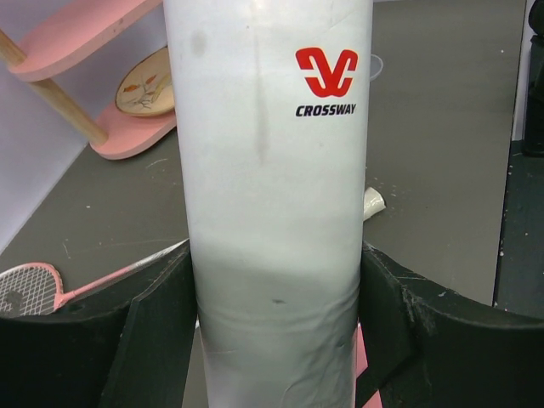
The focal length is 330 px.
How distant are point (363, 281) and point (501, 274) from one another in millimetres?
280

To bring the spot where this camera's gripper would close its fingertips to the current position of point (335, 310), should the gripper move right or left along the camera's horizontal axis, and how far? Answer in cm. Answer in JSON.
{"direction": "right", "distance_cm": 1.8}

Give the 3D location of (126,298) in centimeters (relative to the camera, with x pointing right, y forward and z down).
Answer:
(-3.7, 8.2, 2.3)

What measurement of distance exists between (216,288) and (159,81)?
24.29 inches

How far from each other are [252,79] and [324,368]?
95 millimetres

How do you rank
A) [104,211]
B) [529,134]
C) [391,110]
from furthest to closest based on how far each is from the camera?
[104,211]
[391,110]
[529,134]

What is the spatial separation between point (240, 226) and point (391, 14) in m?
0.654

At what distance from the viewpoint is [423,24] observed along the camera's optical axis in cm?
55.7

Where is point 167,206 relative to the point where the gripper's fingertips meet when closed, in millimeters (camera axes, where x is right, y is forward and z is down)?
(-165, 354, -17)

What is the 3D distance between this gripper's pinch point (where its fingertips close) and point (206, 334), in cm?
4.9

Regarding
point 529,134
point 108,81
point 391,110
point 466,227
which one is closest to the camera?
point 466,227

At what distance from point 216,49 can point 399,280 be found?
0.080 meters

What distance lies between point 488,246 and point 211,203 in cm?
34.5

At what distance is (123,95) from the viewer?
617 millimetres

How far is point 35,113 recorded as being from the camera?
601 mm

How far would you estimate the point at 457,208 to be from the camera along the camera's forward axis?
0.372 m

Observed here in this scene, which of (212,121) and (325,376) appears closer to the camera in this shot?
(212,121)

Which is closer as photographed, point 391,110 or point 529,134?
point 529,134

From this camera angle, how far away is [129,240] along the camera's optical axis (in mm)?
488

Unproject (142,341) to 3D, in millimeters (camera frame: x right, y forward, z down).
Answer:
(-33, 81, 34)

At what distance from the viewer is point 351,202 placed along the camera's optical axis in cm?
10.3

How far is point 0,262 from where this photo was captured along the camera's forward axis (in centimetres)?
54.6

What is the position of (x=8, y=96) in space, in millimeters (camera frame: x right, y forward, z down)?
(-458, 561, -185)

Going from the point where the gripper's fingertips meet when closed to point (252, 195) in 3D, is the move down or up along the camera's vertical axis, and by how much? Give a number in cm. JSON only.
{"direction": "up", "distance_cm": 2.2}

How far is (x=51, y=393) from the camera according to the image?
54mm

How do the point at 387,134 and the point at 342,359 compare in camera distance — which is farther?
the point at 387,134

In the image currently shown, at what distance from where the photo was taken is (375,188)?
0.417 meters
